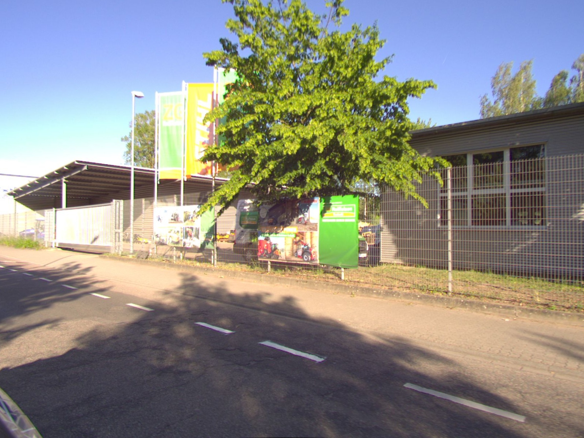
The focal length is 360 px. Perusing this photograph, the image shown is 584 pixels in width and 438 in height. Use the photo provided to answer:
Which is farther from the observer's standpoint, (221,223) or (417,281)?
(221,223)

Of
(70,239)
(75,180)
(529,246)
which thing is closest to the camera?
(529,246)

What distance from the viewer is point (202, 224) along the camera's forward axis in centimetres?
1253

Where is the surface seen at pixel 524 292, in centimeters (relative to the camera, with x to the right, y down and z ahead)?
(486, 149, 767)

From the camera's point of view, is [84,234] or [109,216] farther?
[84,234]

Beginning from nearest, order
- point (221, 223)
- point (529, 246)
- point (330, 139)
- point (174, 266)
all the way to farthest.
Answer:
point (330, 139), point (529, 246), point (221, 223), point (174, 266)

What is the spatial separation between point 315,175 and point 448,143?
5.93 meters

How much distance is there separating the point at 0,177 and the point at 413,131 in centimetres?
4742

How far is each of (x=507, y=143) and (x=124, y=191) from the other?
34.0m

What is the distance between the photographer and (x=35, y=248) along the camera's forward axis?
24196 millimetres

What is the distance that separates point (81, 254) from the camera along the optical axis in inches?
855

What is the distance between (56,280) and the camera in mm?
11557

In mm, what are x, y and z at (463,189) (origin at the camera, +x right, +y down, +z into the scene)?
(5655, -943, 12126)

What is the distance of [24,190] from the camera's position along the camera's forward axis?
110ft

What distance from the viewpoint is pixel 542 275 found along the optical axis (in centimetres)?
993

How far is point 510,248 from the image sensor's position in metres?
10.5

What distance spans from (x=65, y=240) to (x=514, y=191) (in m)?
23.7

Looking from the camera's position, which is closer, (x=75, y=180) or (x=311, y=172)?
(x=311, y=172)

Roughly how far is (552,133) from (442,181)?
318 centimetres

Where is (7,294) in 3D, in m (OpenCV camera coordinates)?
(-6.82, 1.76, 8.63)

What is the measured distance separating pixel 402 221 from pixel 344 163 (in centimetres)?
488

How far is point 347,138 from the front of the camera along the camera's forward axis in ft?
23.8

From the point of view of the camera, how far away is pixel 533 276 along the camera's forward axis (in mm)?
10191
